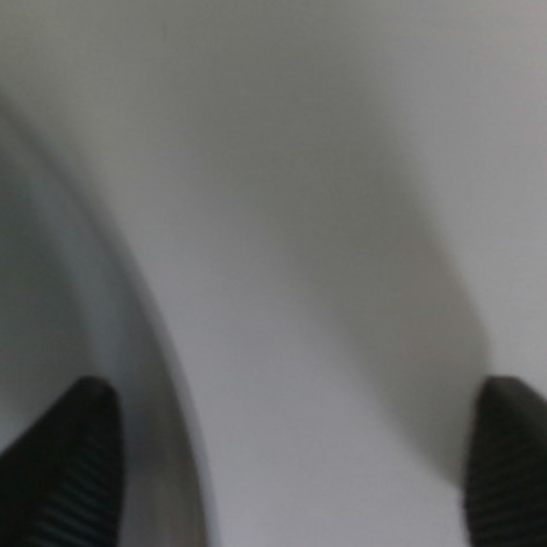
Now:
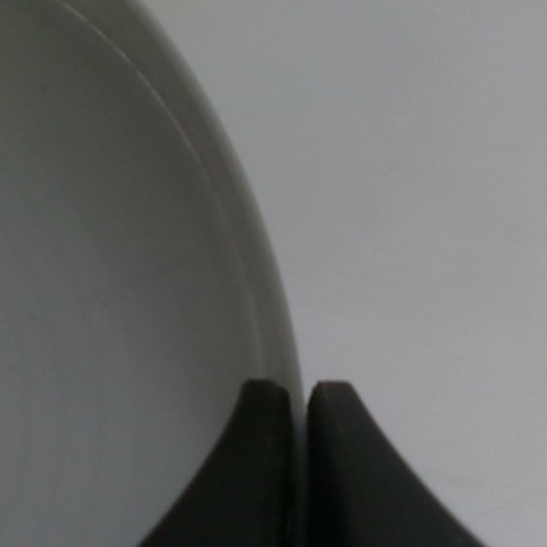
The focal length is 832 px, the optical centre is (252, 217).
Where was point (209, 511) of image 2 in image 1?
on the gripper
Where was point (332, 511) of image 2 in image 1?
on the gripper
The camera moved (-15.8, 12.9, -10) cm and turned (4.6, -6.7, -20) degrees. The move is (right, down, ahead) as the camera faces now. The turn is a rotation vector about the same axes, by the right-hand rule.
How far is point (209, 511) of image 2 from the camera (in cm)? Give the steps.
In image 1: it moves with the camera, so can't triangulate
Estimated depth ≈ 8.0 cm
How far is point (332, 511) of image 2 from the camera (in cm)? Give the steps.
In image 1: it moves with the camera, so can't triangulate
Estimated depth ≈ 8.9 cm
